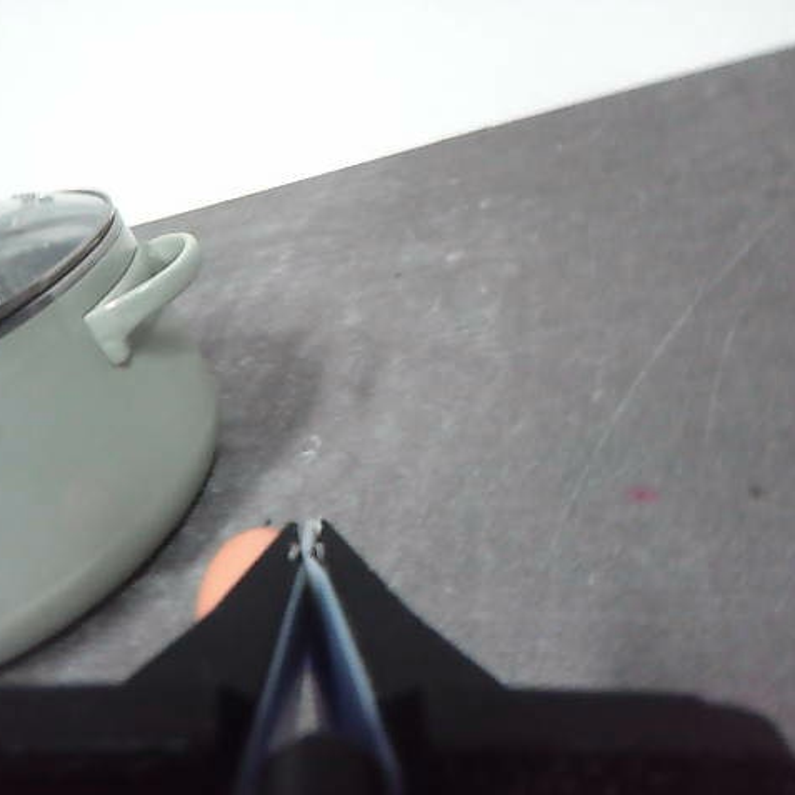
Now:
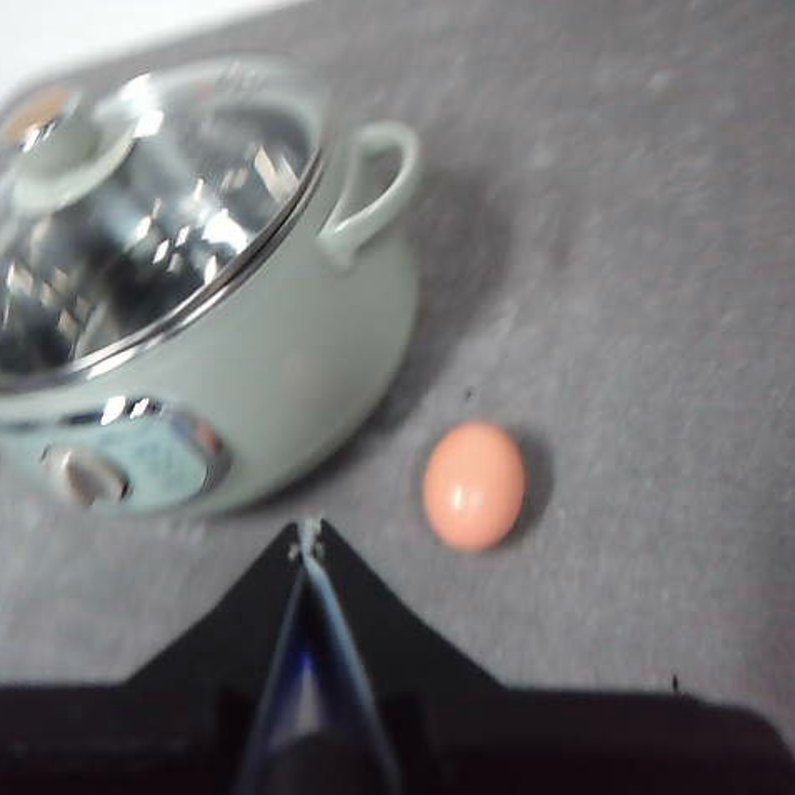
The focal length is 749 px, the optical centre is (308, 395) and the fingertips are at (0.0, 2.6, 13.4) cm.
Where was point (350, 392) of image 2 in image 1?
[124, 507]
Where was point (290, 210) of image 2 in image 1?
[55, 281]
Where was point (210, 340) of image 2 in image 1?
out of view
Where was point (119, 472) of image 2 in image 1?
out of view
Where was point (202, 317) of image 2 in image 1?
out of view
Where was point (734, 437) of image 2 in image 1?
[532, 531]
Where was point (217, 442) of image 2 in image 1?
out of view
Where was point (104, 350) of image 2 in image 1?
out of view
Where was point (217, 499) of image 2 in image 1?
out of view
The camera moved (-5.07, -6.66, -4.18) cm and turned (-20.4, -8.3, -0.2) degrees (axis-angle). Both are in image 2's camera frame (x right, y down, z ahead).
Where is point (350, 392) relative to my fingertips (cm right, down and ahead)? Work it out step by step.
Match in image 1: (124, 507)
Lens distortion: small
Corrected for the turn = (124, 507) rotated by (20.4, 8.3, 0.2) degrees = (236, 237)
Disparity in y = 237 - 392 = -155 px
Pixels from centre = 237 - 395 = -158 px
Depth = (focal length * move down - pixels from centre * move ahead) / disparity = (749 * (-6.66) - (-158) * (-4.18)) / (-155) = (-4988.34 - 660.44) / (-155) = -5648.78 / (-155) = 36.4 cm
Right of the camera = (x - centre x) * depth / focal length = (350 - 308) * 36.4 / 749 = 2.0 cm
Down from the camera = (y - centre y) * depth / focal length = (392 - 395) * 36.4 / 749 = -0.1 cm
From the fingertips = (right, down, depth) - fingertips = (2.0, -0.1, 36.4) - (0.0, 2.6, 13.4) = (2.0, -2.7, 23.0) cm
Between the fingers? no
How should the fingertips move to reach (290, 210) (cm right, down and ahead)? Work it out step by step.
Match in image 1: (55, 281)
Lens distortion: small
Corrected for the turn = (55, 281) rotated by (20.4, 8.3, 0.2) degrees = (149, -11)
Disparity in y = -11 - 210 = -221 px
Pixels from centre = -11 - 395 = -406 px
Depth = (focal length * move down - pixels from centre * move ahead) / disparity = (749 * (-6.66) - (-406) * (-4.18)) / (-221) = (-4988.34 - 1697.08) / (-221) = -6685.42 / (-221) = 30.3 cm
Right of the camera = (x - centre x) * depth / focal length = (290 - 308) * 30.3 / 749 = -0.7 cm
Down from the camera = (y - centre y) * depth / focal length = (210 - 395) * 30.3 / 749 = -7.5 cm
From the fingertips = (right, down, depth) - fingertips = (-0.7, -7.5, 30.3) - (0.0, 2.6, 13.4) = (-0.7, -10.1, 16.9) cm
Between the fingers? no
